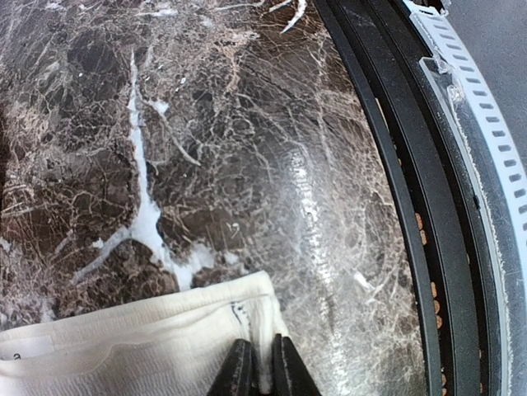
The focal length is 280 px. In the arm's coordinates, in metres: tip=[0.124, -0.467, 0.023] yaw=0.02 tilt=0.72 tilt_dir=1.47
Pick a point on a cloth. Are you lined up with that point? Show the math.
Cloth: at (160, 346)
Where the gripper would land if lowered straight down: (263, 348)
Error right in the picture ≈ -0.039 m
Error up in the picture ≈ 0.000 m
Picture right, in the arm's axes = (cos(yaw), sin(yaw)) = (cos(0.02), sin(0.02)) = (1.000, 0.020)
Picture up, in the arm's axes = (-sin(yaw), cos(yaw)) = (-0.020, 1.000)
Move = error right · picture right + error up · picture up = -0.039 · (1.000, 0.020) + 0.000 · (-0.020, 1.000) = (-0.039, -0.001) m
Target = tip + move = (0.124, -0.467) + (-0.039, -0.001) = (0.085, -0.468) m
Length of the move = √((-0.039)² + (-0.001)²) = 0.039 m
Lined up (within 0.02 m)? 0.039 ≥ 0.02, so no
